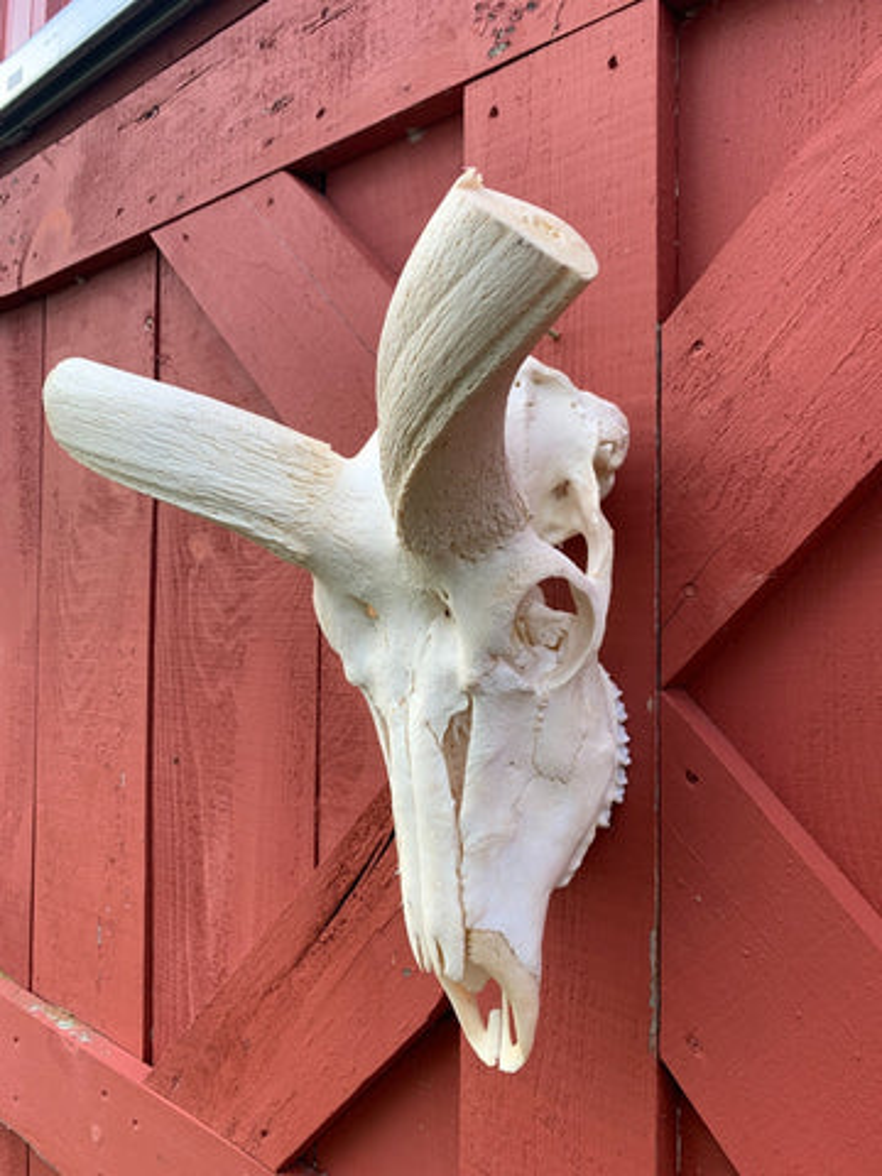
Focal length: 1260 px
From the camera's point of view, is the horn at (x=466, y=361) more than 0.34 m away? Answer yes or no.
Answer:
yes
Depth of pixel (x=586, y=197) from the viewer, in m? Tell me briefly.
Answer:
Pixel (x=586, y=197) has a depth from the camera of 0.905 m.
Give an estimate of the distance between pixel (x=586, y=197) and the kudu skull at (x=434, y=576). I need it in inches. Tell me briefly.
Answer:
A string stretched from pixel (x=586, y=197) to the kudu skull at (x=434, y=576) would measure 14.2 in.
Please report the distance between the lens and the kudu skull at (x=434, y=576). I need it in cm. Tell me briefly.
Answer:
From the viewpoint of this photo, the kudu skull at (x=434, y=576) is 69.9 cm away.
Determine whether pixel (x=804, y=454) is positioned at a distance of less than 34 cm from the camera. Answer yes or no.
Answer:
no
